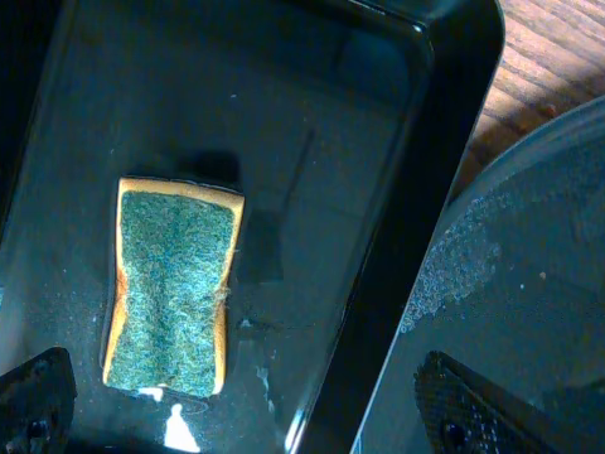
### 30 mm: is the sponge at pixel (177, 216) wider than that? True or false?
true

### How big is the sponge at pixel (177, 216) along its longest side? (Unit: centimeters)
~9.1 cm

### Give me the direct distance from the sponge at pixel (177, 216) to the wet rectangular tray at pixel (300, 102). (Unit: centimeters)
~8.1 cm

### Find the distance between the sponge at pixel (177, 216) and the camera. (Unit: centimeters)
~17.0 cm

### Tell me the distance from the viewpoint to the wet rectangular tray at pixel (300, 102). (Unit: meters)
~0.195 m

